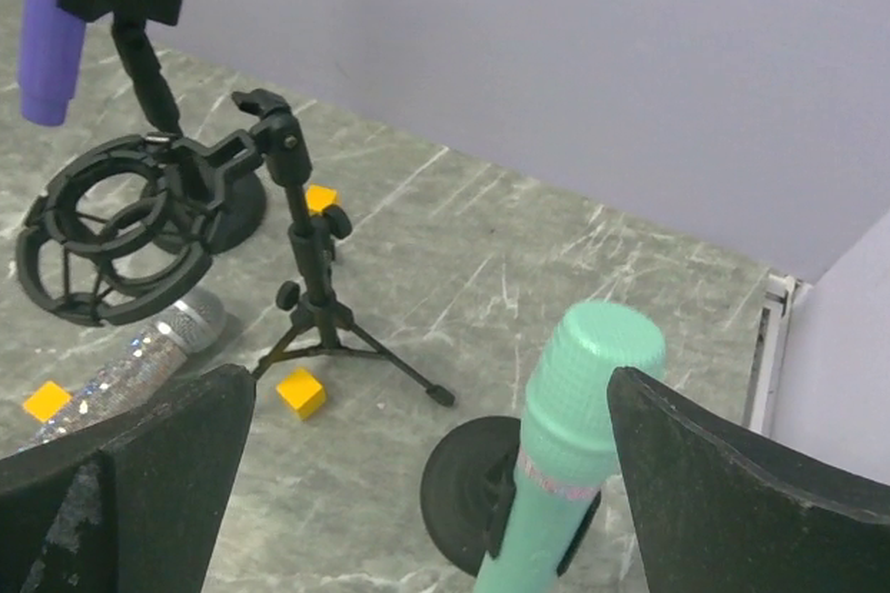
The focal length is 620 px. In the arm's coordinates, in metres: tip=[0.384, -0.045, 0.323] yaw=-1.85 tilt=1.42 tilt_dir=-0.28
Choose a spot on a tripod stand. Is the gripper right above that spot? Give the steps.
Tripod stand: at (315, 307)
Spot straight below the gripper: (416, 572)
Error right in the picture ~ -0.074 m
Error up in the picture ~ 0.153 m
Picture right, in the arm's axes = (cos(yaw), sin(yaw)) = (cos(-1.85), sin(-1.85)) = (-0.276, -0.961)
Picture up, in the arm's axes = (-sin(yaw), cos(yaw)) = (0.961, -0.276)
Move = error right * picture right + error up * picture up = -0.074 * (-0.276, -0.961) + 0.153 * (0.961, -0.276) = (0.167, 0.029) m
New position = tip + move = (0.384, -0.045) + (0.167, 0.029) = (0.551, -0.016) m
Distance to move = sqrt(0.167**2 + 0.029**2) = 0.169 m
Lined up (within 0.02 m)? 0.169 >= 0.02, so no
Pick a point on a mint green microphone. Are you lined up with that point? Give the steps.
Mint green microphone: at (605, 338)
Spot straight below the gripper: (416, 572)
Error right in the picture ~ 0.060 m
Error up in the picture ~ 0.036 m
Picture right, in the arm's axes = (cos(yaw), sin(yaw)) = (cos(-1.85), sin(-1.85)) = (-0.276, -0.961)
Picture up, in the arm's axes = (-sin(yaw), cos(yaw)) = (0.961, -0.276)
Move = error right * picture right + error up * picture up = 0.060 * (-0.276, -0.961) + 0.036 * (0.961, -0.276) = (0.018, -0.068) m
New position = tip + move = (0.384, -0.045) + (0.018, -0.068) = (0.402, -0.113) m
Distance to move = sqrt(0.018**2 + (-0.068)**2) = 0.070 m
Lined up (within 0.02 m)? 0.070 >= 0.02, so no
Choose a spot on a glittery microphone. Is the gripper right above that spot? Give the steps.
Glittery microphone: at (183, 331)
Spot straight below the gripper: (416, 572)
Error right in the picture ~ -0.177 m
Error up in the picture ~ 0.156 m
Picture right, in the arm's axes = (cos(yaw), sin(yaw)) = (cos(-1.85), sin(-1.85)) = (-0.276, -0.961)
Picture up, in the arm's axes = (-sin(yaw), cos(yaw)) = (0.961, -0.276)
Move = error right * picture right + error up * picture up = -0.177 * (-0.276, -0.961) + 0.156 * (0.961, -0.276) = (0.199, 0.127) m
New position = tip + move = (0.384, -0.045) + (0.199, 0.127) = (0.583, 0.082) m
Distance to move = sqrt(0.199**2 + 0.127**2) = 0.236 m
Lined up (within 0.02 m)? 0.236 >= 0.02, so no
